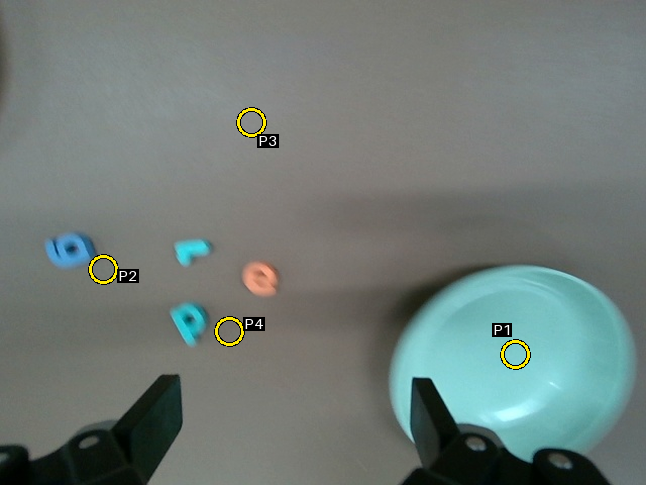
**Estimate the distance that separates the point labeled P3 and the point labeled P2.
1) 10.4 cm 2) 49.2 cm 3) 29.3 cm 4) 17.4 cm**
4

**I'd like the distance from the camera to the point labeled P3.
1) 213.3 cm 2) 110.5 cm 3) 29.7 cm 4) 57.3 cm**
3

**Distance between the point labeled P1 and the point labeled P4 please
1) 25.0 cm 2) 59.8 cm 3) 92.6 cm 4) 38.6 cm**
1

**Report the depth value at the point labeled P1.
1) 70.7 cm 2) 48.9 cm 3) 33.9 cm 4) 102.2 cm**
3

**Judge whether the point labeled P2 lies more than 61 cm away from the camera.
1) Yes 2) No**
2

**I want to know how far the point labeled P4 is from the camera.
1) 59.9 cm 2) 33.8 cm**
2

